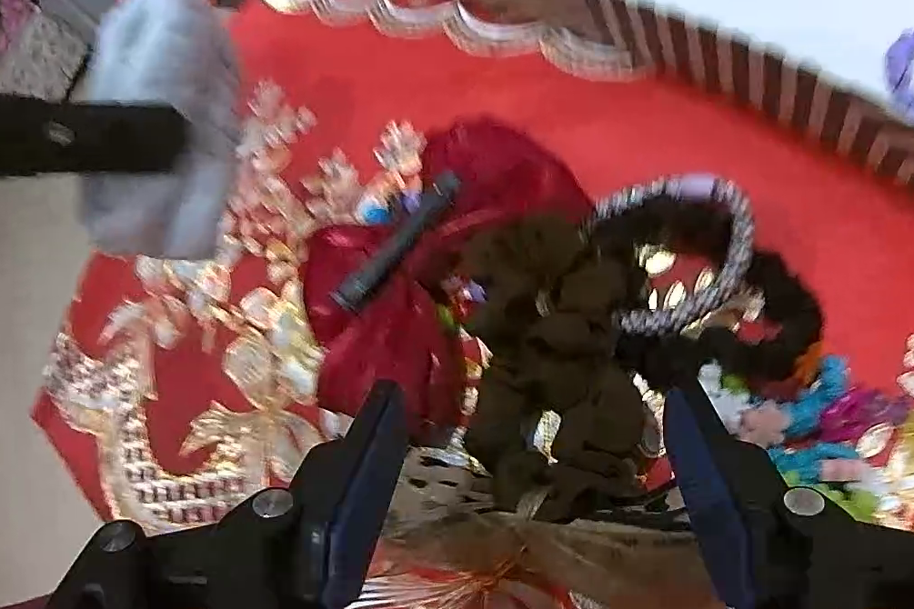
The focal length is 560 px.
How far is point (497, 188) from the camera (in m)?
0.165
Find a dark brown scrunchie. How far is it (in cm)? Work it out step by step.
Position in the image: (545, 321)
Endpoints: (552, 216), (556, 520)
Span in the image = sqrt((556 - 552)**2 + (520 - 216)**2) = 304 px
Real span ~ 8.1 cm
Depth = focal length * real span / span in the image = 560 * 8.1 / 304 = 14.9 cm
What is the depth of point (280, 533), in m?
0.068
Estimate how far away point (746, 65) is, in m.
0.157
